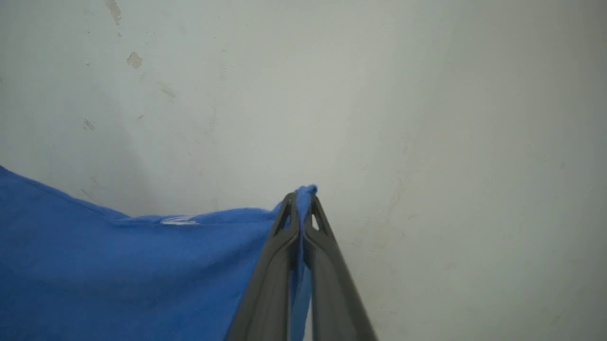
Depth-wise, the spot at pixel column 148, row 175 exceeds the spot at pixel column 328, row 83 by 4.2 centimeters.
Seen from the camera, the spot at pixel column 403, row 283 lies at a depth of 34.4 centimeters.
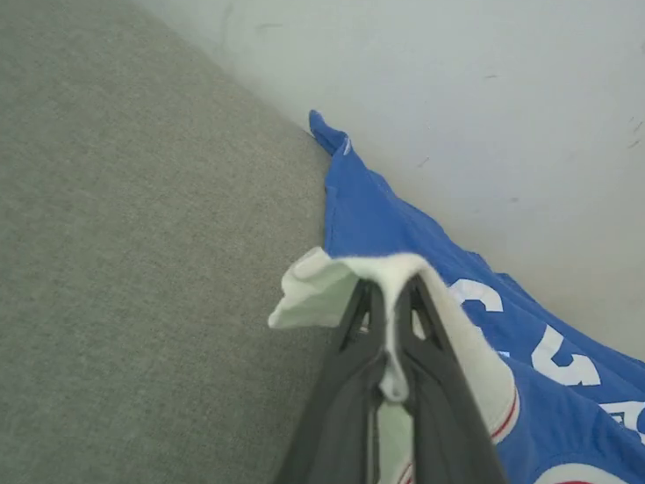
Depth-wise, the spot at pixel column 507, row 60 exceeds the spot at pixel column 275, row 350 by 19.0 centimeters.
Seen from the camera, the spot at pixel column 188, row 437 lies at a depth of 19.5 centimeters.
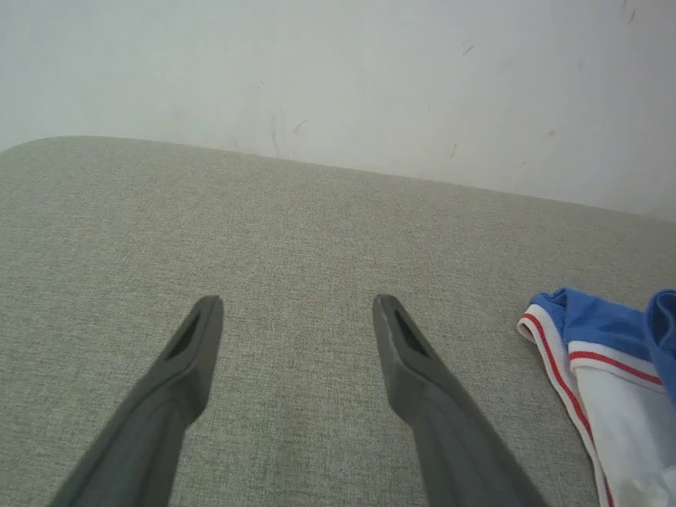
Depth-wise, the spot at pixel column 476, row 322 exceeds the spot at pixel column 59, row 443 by 9.3 centimeters.
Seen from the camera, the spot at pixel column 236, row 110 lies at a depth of 57.1 centimeters.
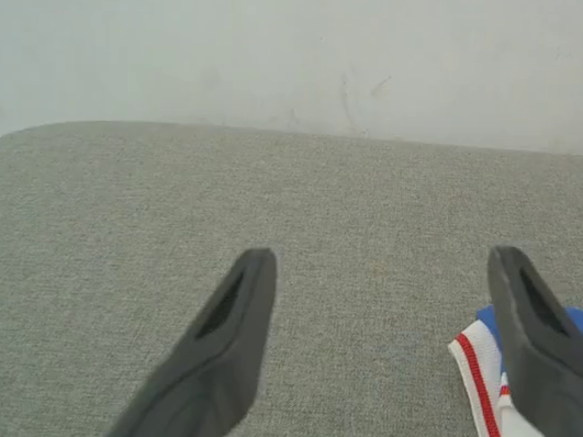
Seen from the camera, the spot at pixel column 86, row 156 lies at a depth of 44.5 centimeters.
